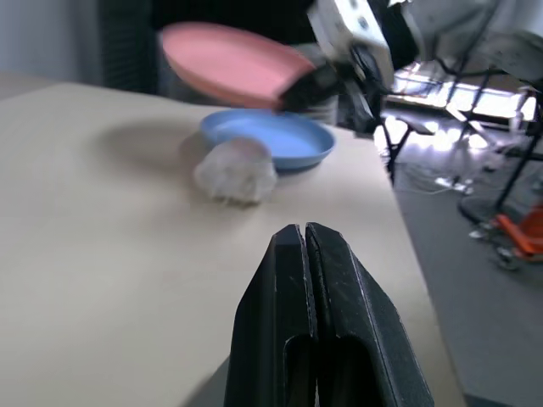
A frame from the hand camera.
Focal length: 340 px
Prompt: Range to the spot at (351,292)? I need it in cm. Format: JSON
Response: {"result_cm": 6.5}

Prompt: When you look at this picture and think about how far things are from the camera, which would you say is nearer, the spot at (459,42) or the spot at (237,320)? Format: JSON
Response: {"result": "spot at (237,320)"}

Prompt: How far off is the spot at (461,30) from whoever took this picture? I need it in cm. Format: JSON
Response: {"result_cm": 28.6}

Prompt: What's the distance from my viewpoint to the spot at (444,365)? I need it in cm. Format: JSON
Response: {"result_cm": 21.6}

Prompt: Where along the depth axis is the spot at (339,289), counting from the camera? I need it in cm. Format: JSON
Response: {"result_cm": 6.6}

Prompt: What depth would a depth sensor at the camera report for the spot at (308,286)? I need it in cm. Format: JSON
Response: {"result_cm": 6.7}

